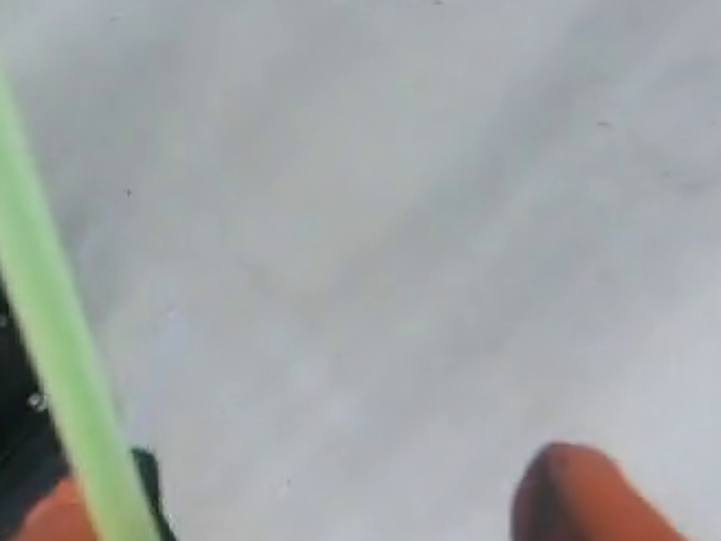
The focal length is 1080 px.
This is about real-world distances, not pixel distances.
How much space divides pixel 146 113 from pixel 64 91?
10.6 centimetres

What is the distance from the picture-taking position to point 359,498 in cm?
38.7

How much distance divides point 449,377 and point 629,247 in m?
0.079

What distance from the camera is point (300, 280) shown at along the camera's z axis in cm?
46.7

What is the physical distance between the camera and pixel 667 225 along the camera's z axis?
14.67 inches

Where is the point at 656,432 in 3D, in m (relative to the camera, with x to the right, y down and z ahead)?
(0.091, 0.049, 0.335)

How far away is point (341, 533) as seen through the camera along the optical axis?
384mm

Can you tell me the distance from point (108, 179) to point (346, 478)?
0.923 ft

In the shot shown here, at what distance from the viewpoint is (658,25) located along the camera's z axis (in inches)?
16.66

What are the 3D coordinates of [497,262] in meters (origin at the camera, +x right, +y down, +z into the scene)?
(0.052, -0.003, 0.407)

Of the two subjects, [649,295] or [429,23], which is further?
[429,23]

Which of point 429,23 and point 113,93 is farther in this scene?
point 113,93

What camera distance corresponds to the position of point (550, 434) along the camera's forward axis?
35.6cm

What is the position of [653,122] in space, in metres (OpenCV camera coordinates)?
(0.108, -0.055, 0.399)

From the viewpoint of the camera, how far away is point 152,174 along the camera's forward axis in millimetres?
583

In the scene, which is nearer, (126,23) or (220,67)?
(220,67)

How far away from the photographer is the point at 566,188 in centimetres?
40.7

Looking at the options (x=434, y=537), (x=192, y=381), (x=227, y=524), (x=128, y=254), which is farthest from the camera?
(x=128, y=254)

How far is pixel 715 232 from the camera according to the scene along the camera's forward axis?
360 millimetres

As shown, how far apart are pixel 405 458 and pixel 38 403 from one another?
0.188 metres

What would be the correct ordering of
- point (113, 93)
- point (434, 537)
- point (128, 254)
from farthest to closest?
point (113, 93)
point (128, 254)
point (434, 537)

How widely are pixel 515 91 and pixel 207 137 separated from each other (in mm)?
189

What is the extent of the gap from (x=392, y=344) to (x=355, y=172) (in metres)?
0.100
